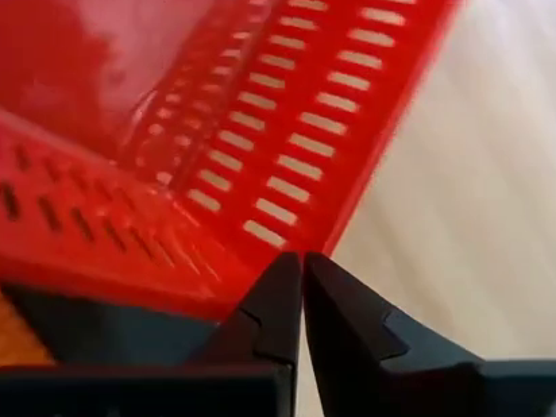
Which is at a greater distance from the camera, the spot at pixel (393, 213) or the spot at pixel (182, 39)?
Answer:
The spot at pixel (393, 213).
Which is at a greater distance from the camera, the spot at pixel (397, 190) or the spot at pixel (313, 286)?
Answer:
The spot at pixel (397, 190).
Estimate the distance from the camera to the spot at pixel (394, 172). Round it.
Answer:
21 centimeters.
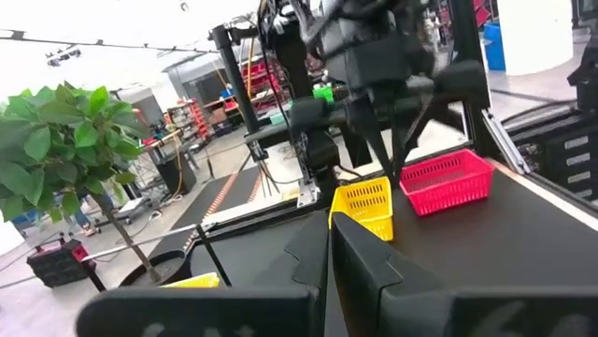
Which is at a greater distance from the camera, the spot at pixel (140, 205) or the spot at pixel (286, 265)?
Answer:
The spot at pixel (140, 205).
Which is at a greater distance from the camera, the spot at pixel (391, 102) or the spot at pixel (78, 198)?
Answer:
The spot at pixel (78, 198).
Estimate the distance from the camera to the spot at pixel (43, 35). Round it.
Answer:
279 centimeters.
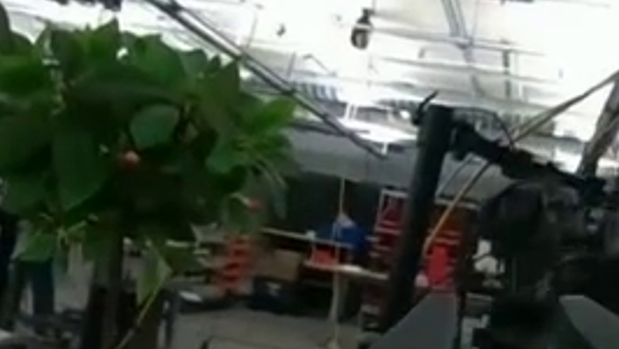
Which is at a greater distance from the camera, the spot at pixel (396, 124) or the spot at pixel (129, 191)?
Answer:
The spot at pixel (396, 124).
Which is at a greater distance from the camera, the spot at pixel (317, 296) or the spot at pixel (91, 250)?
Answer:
The spot at pixel (317, 296).
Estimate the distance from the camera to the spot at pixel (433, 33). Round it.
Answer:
479 centimeters.
